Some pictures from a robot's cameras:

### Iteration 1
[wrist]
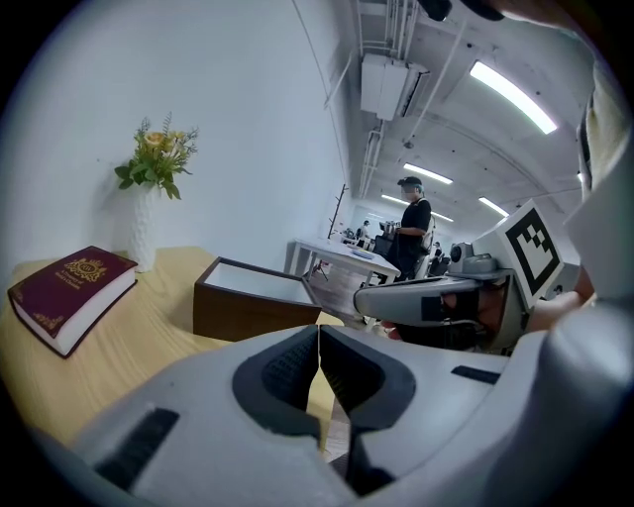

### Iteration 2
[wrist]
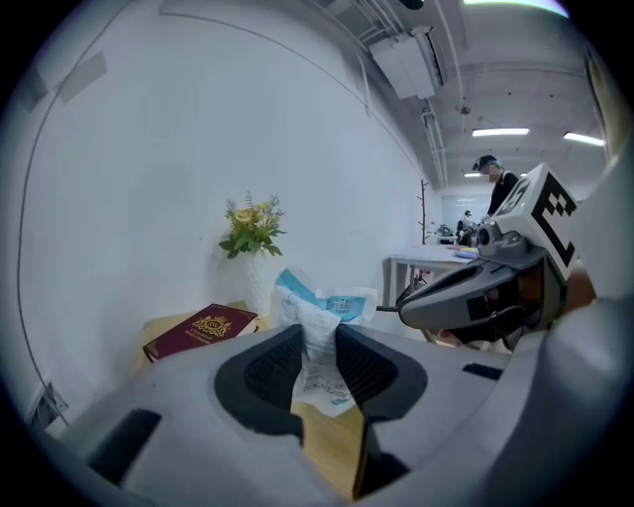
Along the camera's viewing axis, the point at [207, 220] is 387 mm out.
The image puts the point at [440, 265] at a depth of 935 mm.
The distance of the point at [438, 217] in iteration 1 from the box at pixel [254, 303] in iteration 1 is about 5036 mm.
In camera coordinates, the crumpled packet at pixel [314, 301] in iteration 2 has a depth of 118 mm.
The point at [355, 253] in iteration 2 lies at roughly 922 mm from the camera.
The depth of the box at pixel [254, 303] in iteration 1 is 201 mm.
